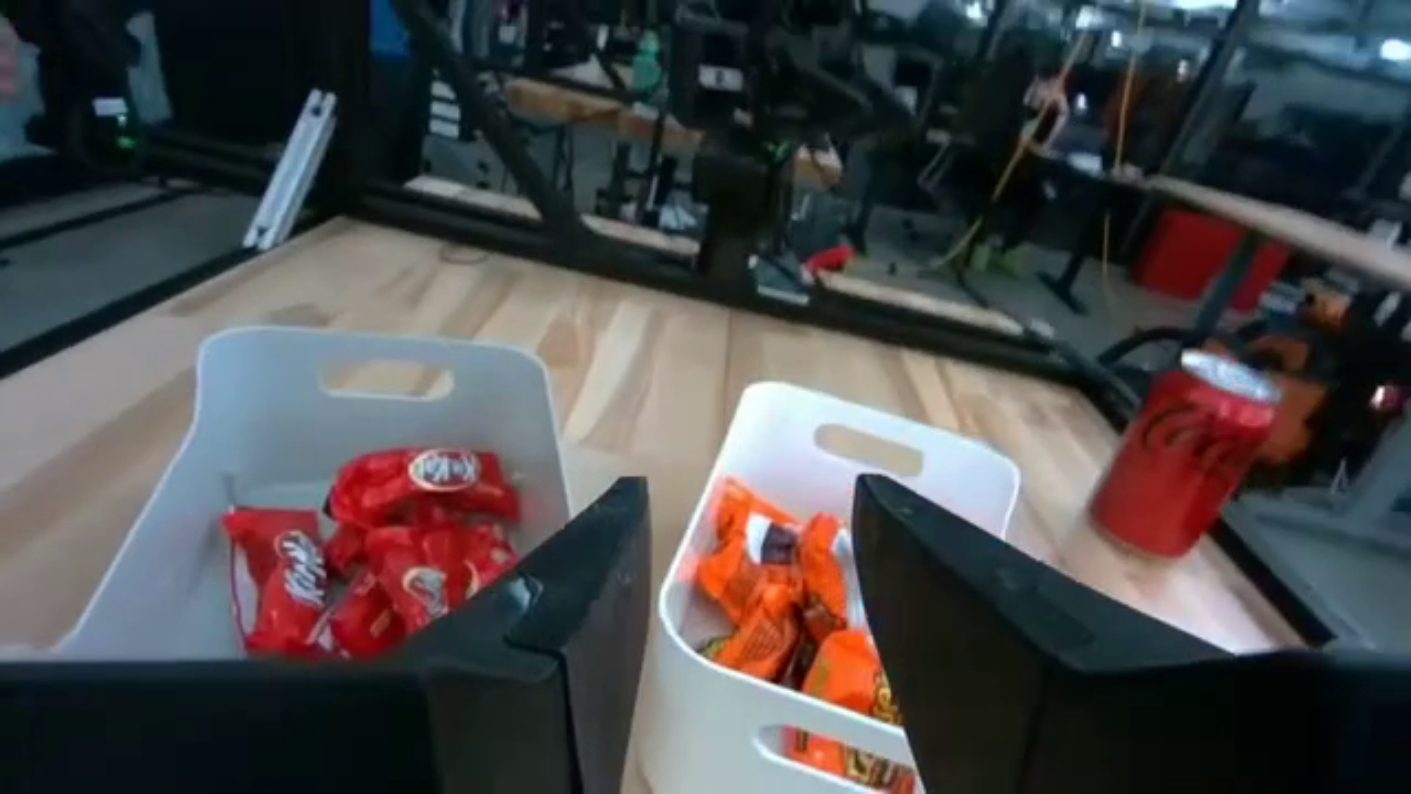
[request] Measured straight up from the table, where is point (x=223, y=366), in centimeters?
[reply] About 7.1 cm
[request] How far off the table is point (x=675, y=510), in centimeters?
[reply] About 0.0 cm
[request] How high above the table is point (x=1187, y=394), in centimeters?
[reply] About 10.7 cm
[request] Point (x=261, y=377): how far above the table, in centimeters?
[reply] About 6.1 cm
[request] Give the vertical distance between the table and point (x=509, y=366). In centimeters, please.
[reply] About 7.4 cm
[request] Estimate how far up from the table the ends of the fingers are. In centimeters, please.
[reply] About 17.6 cm
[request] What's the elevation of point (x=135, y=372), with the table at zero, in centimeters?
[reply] About 0.0 cm
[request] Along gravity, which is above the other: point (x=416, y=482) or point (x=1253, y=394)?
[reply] Point (x=1253, y=394)
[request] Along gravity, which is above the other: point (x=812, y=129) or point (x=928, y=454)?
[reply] Point (x=812, y=129)
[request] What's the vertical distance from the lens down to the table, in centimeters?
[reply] About 24.1 cm
